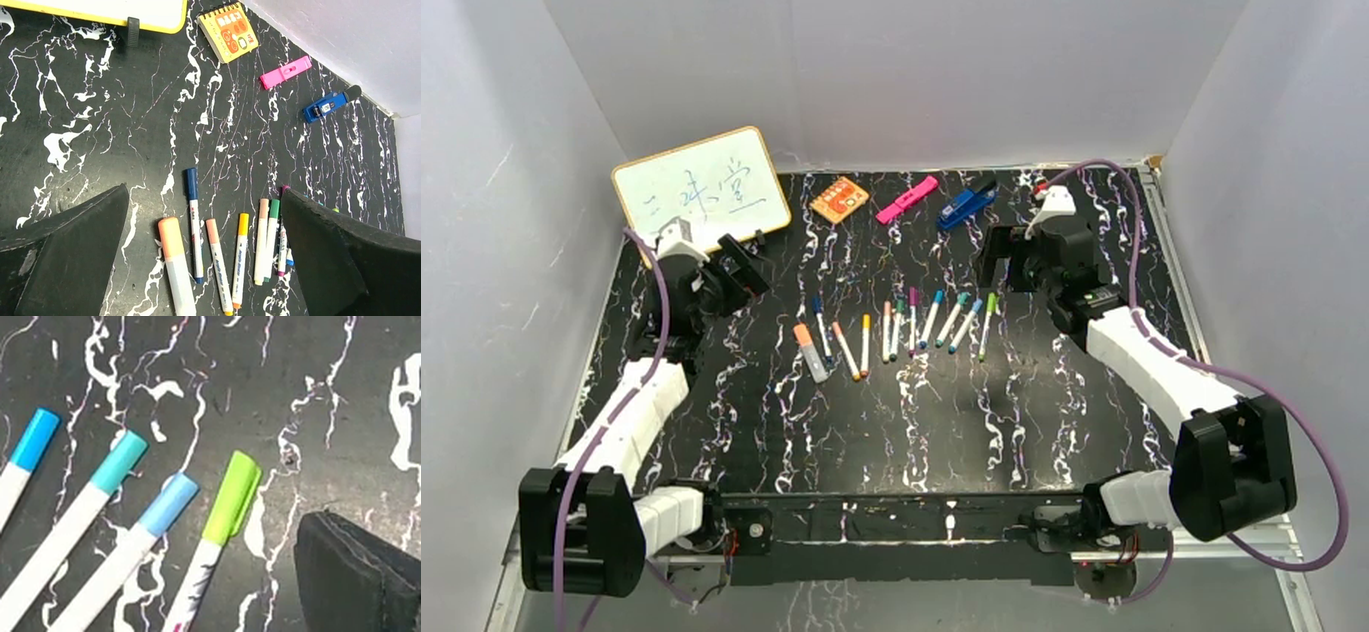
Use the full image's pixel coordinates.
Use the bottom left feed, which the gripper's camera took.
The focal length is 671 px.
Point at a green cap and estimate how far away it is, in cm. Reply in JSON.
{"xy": [231, 498], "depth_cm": 29.4}
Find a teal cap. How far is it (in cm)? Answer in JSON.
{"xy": [120, 463], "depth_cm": 31.0}
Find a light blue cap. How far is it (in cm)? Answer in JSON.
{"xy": [170, 503], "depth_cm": 30.1}
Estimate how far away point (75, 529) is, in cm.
31.2
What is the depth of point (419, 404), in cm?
29.0
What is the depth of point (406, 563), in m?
0.109
